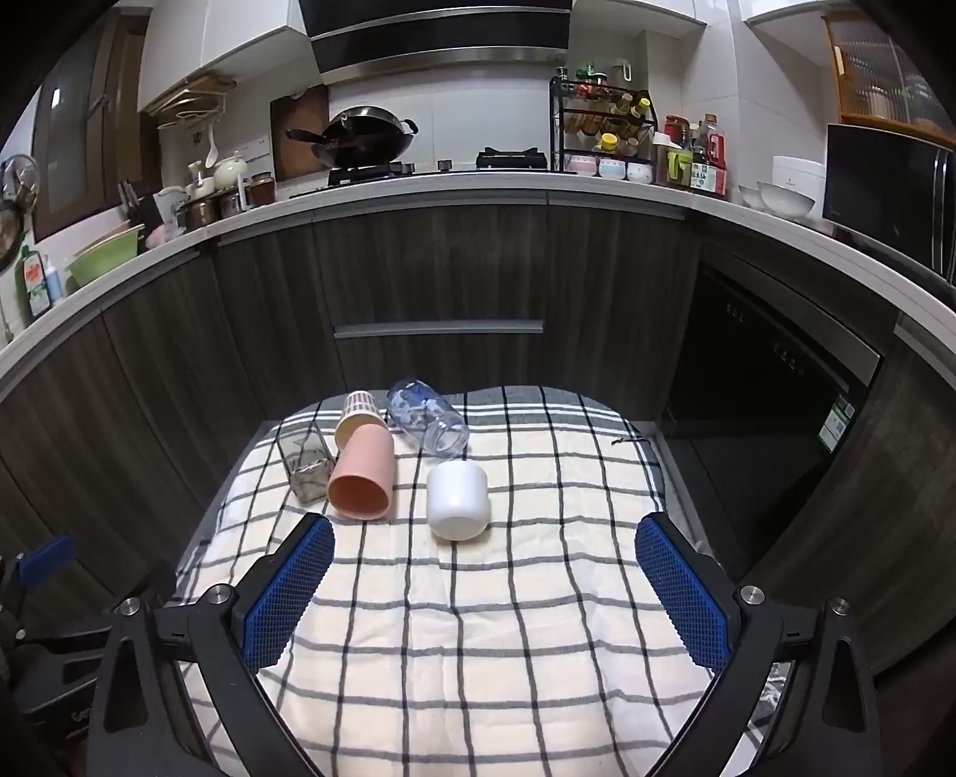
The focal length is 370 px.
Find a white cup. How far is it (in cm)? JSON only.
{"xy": [456, 505], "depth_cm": 35.4}
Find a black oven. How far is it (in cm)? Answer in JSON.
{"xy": [771, 379], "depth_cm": 53.8}
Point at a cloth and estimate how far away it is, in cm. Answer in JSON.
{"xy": [526, 648], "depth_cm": 27.9}
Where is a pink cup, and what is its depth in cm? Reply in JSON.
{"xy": [363, 476], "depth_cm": 36.6}
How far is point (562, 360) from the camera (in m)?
1.020
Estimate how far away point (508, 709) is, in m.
0.231
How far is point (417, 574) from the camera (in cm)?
34.7
